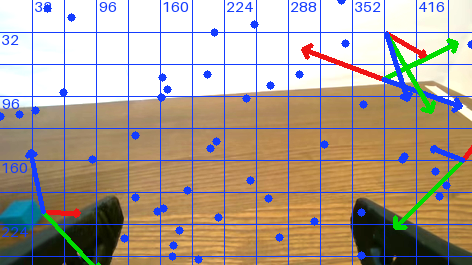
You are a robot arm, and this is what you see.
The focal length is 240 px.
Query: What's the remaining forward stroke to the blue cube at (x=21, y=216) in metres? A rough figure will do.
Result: 0.13 m
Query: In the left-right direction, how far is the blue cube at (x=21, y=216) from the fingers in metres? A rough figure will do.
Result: 0.26 m to the left
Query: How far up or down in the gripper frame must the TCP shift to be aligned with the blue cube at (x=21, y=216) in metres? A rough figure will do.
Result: 0.15 m down
